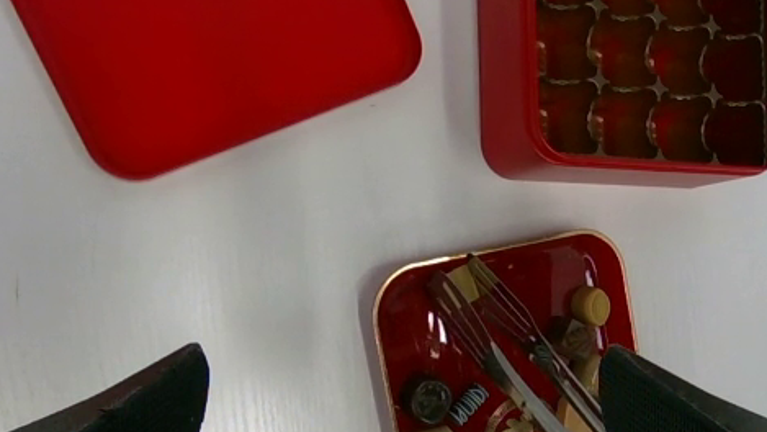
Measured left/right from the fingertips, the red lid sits 10.5 centimetres left.
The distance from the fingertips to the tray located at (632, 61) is 29.5 centimetres.
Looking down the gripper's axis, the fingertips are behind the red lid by 22.9 centimetres.
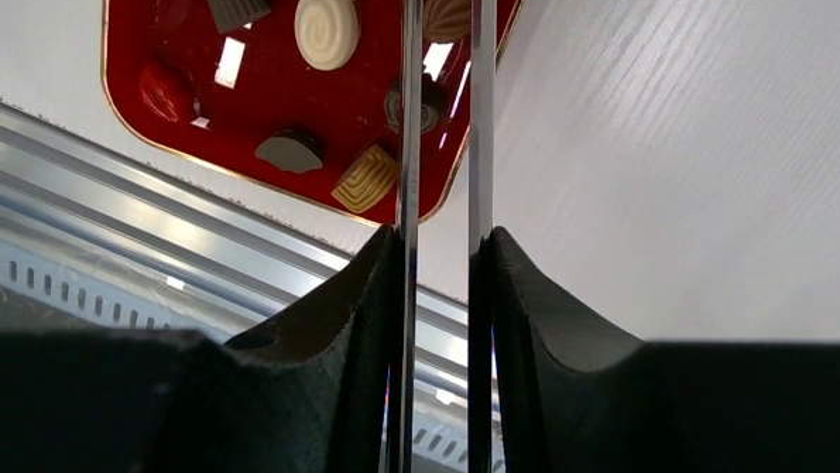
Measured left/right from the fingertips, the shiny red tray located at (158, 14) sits 13.3 centimetres left.
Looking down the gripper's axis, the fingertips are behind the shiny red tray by 13.2 centimetres.
